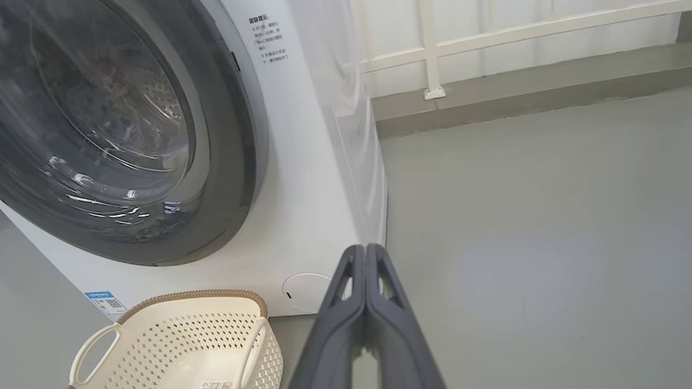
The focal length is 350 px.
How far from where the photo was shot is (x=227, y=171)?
403mm

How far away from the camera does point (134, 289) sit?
0.630m

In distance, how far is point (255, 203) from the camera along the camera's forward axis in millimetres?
474

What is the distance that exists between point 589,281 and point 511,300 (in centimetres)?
13.0

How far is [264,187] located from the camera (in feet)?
1.501

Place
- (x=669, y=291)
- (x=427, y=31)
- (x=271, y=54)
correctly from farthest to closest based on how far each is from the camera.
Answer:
(x=427, y=31), (x=669, y=291), (x=271, y=54)

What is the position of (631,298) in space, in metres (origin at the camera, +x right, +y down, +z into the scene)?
(0.434, 0.159, 0.502)

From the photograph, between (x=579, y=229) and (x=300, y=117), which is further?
(x=579, y=229)

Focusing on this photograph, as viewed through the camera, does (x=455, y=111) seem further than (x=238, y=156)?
Yes

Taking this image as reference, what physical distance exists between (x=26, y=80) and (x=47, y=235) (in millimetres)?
258

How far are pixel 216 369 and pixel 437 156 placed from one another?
771 millimetres

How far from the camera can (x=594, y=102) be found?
1.055m

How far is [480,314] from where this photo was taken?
1.810 ft

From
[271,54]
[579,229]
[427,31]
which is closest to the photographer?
[271,54]

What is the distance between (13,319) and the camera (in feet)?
2.857

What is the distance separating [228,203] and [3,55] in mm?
344

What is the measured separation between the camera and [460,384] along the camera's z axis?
18.37 inches

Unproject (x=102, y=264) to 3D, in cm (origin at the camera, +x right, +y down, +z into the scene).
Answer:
(-42.4, 12.2, 59.6)

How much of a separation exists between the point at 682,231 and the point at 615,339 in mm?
284

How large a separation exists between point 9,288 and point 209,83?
3.822 ft

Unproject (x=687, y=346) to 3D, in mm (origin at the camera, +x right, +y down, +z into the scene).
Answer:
(451, 201, 423)

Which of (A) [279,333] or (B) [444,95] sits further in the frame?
(B) [444,95]

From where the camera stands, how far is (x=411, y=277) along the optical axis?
65.3cm
